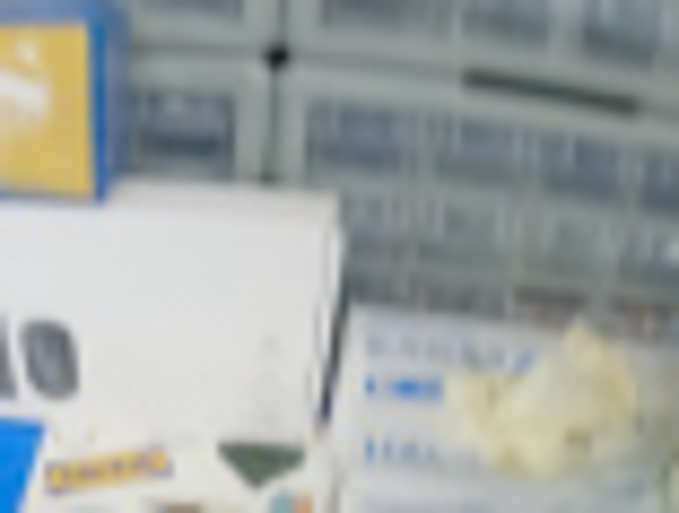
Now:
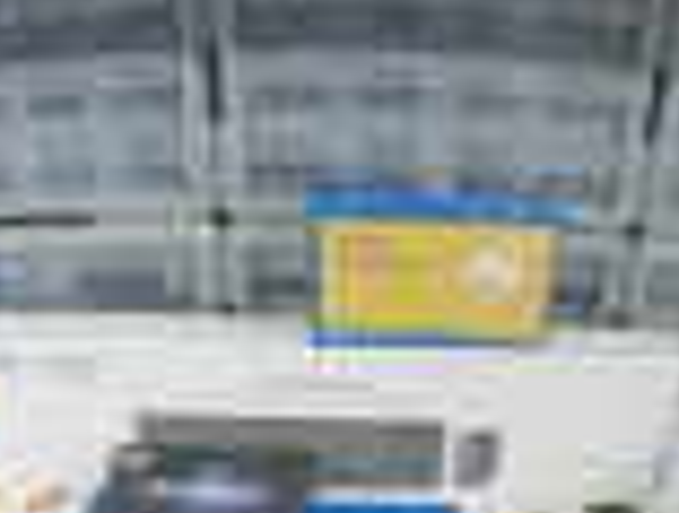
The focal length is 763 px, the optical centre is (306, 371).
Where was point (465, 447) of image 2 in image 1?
[32, 343]
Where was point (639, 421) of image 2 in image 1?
[271, 321]
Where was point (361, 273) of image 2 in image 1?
out of view
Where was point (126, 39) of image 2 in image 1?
out of view
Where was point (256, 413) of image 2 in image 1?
out of view
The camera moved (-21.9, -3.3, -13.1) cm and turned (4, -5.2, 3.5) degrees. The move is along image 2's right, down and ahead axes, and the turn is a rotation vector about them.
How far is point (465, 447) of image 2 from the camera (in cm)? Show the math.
In image 1: (32, 343)
Lens distortion: too large to triangulate
Estimated depth ≈ 52.6 cm
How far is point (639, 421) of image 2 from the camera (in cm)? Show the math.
In image 1: (271, 321)
Lens distortion: too large to triangulate
Estimated depth ≈ 50.4 cm
